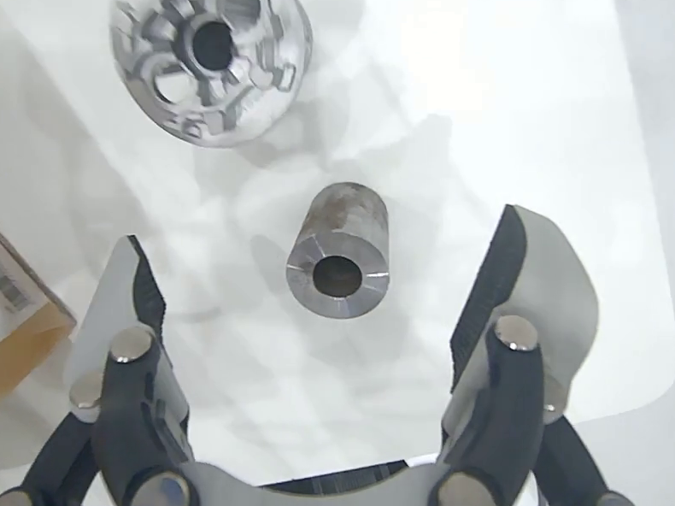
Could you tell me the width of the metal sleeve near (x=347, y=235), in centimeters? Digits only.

3.5

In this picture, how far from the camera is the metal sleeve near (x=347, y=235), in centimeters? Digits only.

14.4

